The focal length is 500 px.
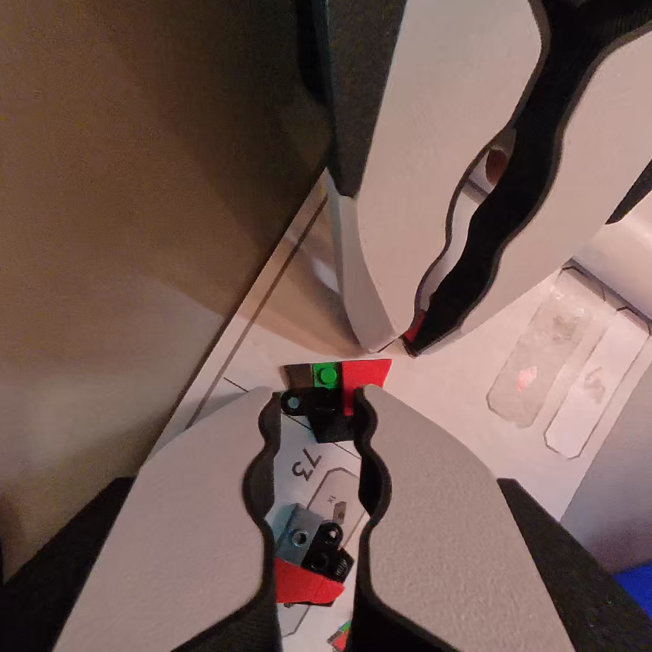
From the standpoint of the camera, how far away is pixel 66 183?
150 mm

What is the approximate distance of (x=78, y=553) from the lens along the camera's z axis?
0.072m

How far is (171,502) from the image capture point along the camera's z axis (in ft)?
0.274

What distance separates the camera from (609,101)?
106 millimetres

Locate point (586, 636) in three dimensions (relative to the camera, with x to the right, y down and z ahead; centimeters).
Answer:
(3.5, 4.1, 5.9)

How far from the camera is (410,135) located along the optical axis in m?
0.102

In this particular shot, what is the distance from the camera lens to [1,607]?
0.063 meters

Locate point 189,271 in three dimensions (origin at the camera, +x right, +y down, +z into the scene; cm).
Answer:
(-3.9, -1.3, 15.2)

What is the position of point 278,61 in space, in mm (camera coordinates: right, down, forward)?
(-14, -73, 167)

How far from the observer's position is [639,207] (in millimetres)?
164

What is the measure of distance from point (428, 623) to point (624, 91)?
10.3cm

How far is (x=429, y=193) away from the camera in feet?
0.363

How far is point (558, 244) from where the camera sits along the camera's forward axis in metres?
0.127
